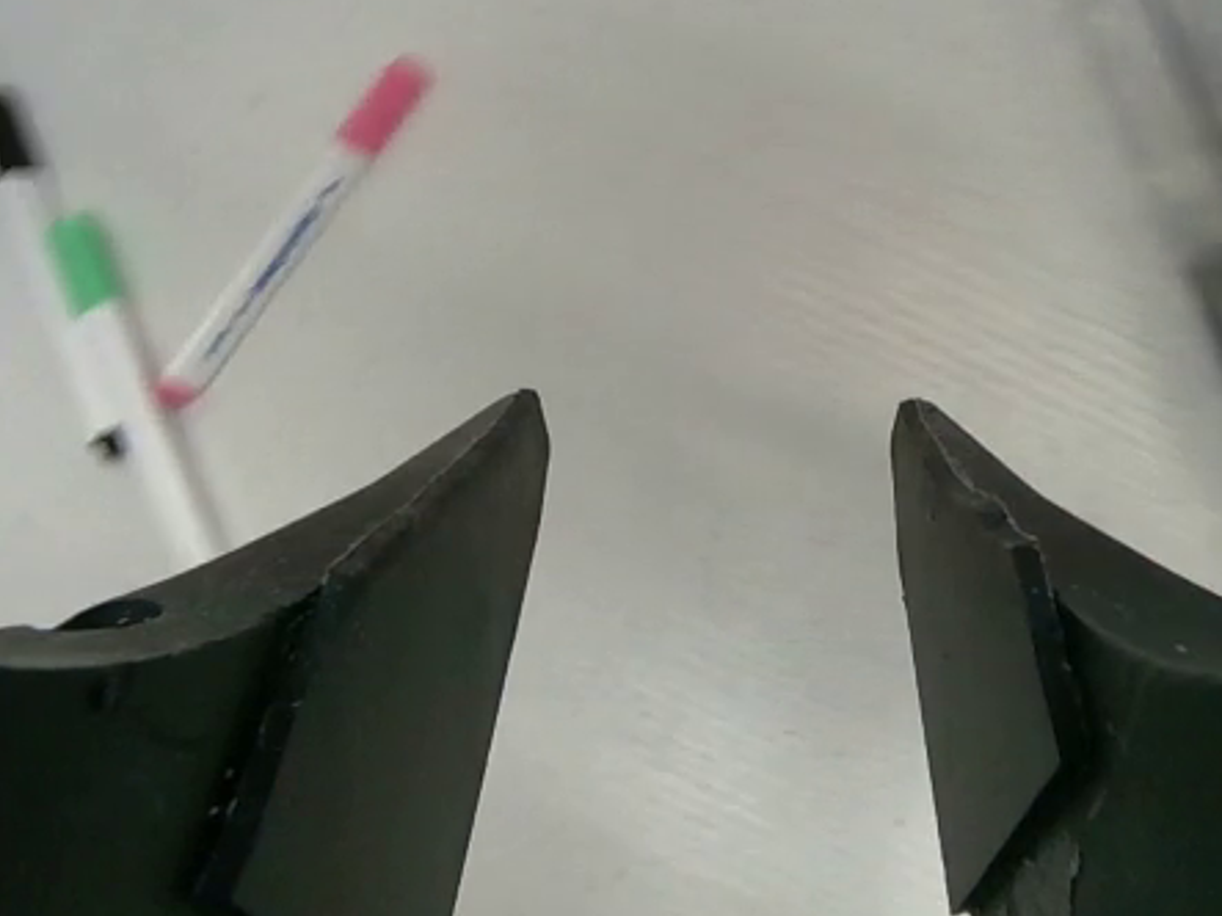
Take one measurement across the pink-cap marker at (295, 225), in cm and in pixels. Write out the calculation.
Physical size ≈ 12.8 cm
Endpoints: (163, 404), (418, 61)
Size in pixels = √((418 - 163)² + (404 - 61)²) = 427 px
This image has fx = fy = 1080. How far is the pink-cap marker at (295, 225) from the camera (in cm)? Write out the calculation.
Distance = focal length · physical size / size in pixels = 1080 · 12.8 / 427 = 32.4 cm
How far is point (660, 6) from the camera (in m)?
0.32
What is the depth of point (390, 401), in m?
0.32
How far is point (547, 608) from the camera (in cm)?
30.9
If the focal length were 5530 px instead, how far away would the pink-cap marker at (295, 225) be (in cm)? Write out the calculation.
Distance = focal length · physical size / size in pixels = 5530 · 12.8 / 427 = 165.8 cm
